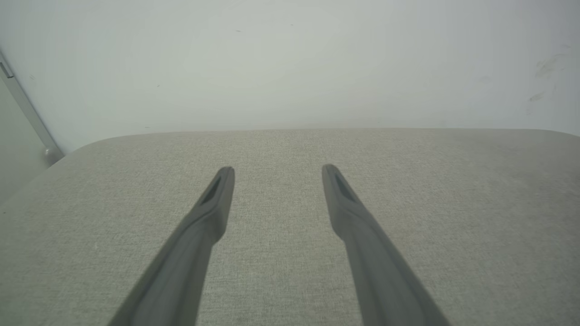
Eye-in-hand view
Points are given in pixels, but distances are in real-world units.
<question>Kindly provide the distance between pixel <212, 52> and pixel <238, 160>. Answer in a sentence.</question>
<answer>That's roughly 0.319 m.</answer>
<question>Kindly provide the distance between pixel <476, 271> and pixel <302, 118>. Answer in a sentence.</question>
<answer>That's roughly 0.493 m.</answer>
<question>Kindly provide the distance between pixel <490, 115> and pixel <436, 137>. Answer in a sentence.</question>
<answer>That's roughly 0.423 m.</answer>
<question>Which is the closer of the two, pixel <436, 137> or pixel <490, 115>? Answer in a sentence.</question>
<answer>That would be pixel <436, 137>.</answer>
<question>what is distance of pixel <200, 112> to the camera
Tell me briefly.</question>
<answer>Roughly 0.593 m.</answer>
